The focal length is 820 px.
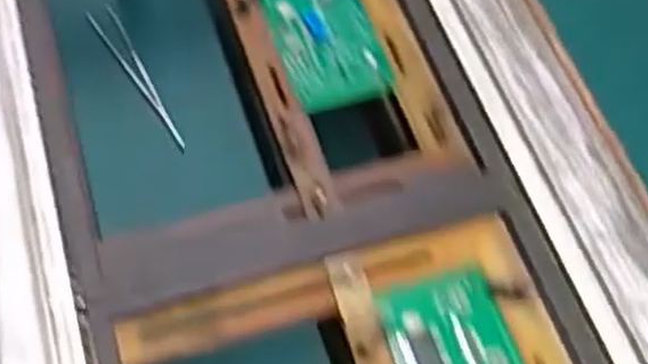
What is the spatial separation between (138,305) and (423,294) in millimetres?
138

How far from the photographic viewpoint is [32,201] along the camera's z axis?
16.10 inches

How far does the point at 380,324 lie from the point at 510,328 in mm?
62

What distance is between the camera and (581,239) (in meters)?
0.421

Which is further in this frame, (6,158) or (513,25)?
(513,25)

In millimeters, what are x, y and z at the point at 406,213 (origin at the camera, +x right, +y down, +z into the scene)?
(40, 15, 434)

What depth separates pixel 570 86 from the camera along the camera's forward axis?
0.460 metres

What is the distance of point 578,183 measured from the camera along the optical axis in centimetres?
43.2

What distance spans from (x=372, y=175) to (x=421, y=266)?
0.175 feet

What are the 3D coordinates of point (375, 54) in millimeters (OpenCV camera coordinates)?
(28, -73, 472)

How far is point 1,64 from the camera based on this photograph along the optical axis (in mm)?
439

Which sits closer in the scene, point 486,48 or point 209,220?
point 209,220

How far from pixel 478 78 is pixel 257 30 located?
0.125 meters

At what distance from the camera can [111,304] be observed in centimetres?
39.7

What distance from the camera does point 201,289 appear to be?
0.404 metres

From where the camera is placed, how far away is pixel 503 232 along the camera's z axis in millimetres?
430

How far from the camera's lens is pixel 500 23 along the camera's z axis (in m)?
0.475

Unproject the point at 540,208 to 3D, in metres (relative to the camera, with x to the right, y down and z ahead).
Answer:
(0.104, 0.012, 0.430)

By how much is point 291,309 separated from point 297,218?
48 millimetres

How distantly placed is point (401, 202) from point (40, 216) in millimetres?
185
